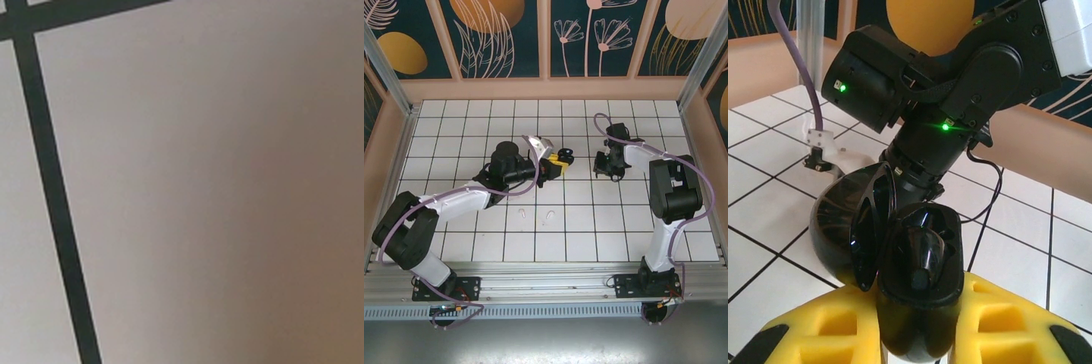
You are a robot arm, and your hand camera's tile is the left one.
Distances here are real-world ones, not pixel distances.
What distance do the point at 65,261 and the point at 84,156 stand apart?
0.017 meters

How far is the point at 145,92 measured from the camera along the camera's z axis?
0.096 meters

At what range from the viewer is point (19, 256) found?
10.9 centimetres

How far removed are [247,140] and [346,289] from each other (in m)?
0.025

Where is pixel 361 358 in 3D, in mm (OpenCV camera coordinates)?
(25, 25, 89)

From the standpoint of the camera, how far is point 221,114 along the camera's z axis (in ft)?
0.303

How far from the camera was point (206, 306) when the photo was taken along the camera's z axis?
9.7cm

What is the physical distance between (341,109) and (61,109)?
0.138 feet

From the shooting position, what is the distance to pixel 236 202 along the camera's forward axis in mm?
93

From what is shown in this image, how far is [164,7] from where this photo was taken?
0.307ft

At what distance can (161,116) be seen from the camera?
96 mm

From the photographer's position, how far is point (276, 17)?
0.287 feet

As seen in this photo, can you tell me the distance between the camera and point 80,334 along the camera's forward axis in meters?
0.107

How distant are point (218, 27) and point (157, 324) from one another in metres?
0.045

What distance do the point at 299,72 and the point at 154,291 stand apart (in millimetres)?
39

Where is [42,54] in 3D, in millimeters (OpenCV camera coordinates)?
(-21, -19, 102)

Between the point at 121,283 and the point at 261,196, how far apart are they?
0.027 m

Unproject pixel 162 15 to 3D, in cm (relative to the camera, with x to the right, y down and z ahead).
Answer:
(-0.2, -2.3, 9.4)
